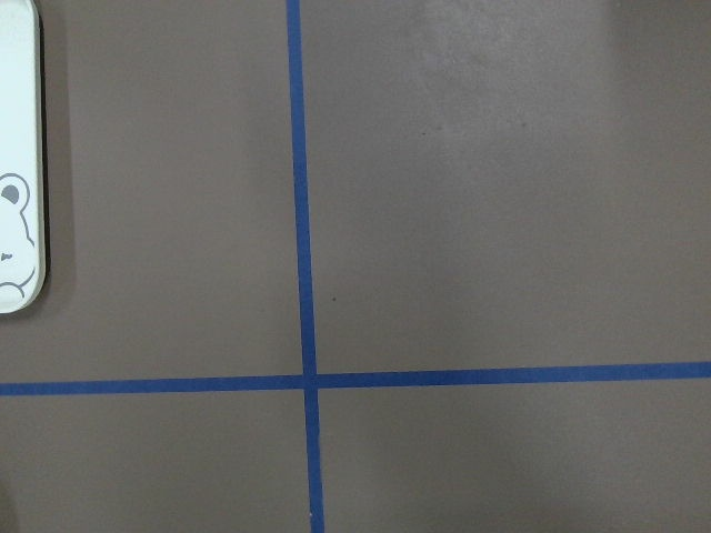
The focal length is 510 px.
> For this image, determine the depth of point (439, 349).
Around 34.9 centimeters
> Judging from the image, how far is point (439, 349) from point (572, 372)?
Around 8.6 centimeters
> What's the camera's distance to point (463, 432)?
Around 34.4 centimeters
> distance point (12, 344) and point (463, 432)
Around 35.9 centimeters
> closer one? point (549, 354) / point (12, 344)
Point (549, 354)
